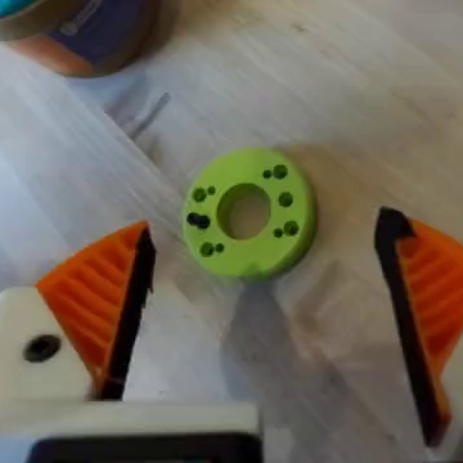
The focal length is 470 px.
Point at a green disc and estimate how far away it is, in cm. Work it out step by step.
Location: (252, 169)
Edges: (183, 212), (314, 212)
Span in pixels = 314 - 183 = 131 px
Real span ≈ 9.1 cm
Distance from the camera = focal length × real span / span in pixels = 470 × 9.1 / 131 = 32.6 cm
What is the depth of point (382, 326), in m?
0.295
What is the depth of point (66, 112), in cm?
41.1
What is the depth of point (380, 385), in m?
0.287
